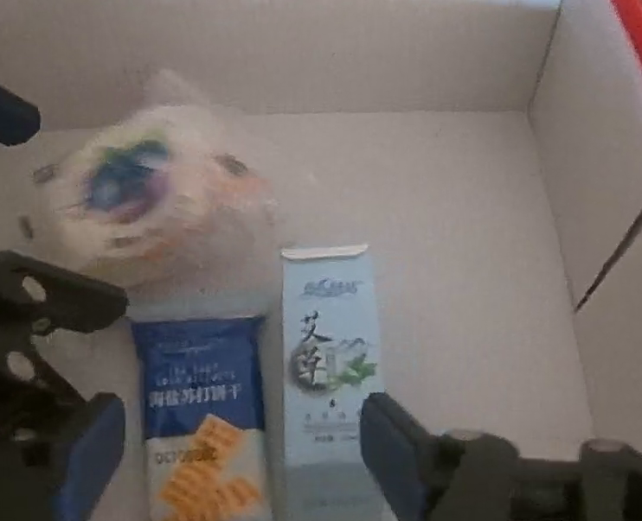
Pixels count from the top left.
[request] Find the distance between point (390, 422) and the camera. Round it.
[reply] Point (390, 422) is at a depth of 0.12 m.
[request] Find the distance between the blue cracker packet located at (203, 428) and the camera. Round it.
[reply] The blue cracker packet located at (203, 428) is at a depth of 0.20 m.
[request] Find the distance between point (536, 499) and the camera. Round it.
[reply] Point (536, 499) is at a depth of 0.08 m.
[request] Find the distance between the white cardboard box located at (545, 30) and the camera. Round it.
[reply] The white cardboard box located at (545, 30) is at a depth of 0.24 m.
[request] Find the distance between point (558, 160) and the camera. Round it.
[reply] Point (558, 160) is at a depth of 0.25 m.
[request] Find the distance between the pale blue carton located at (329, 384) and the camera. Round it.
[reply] The pale blue carton located at (329, 384) is at a depth of 0.19 m.
